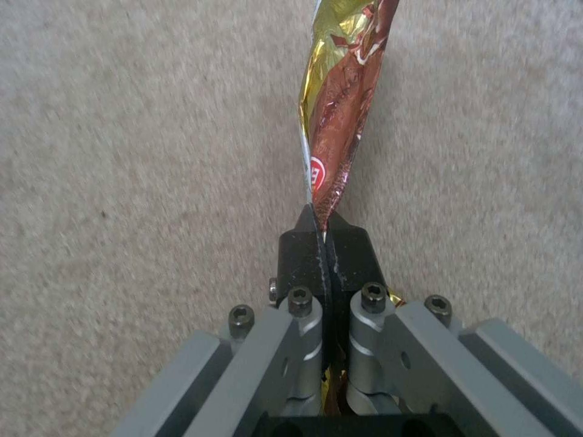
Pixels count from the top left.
<question>Tell which is farther away: the gold-and-brown wrapper at (340, 115) or point (434, 133).</question>
<answer>Point (434, 133)</answer>
<question>please estimate depth for point (234, 396)
Answer in centimetres.</question>
<answer>6.4cm</answer>
<question>is point (285, 199) further away than 25cm from cam</question>
<answer>No</answer>
<question>Please determine how far apart the gold-and-brown wrapper at (340, 115) and point (234, 396) are. Answer in centimetres.</question>
<answer>9.8cm</answer>
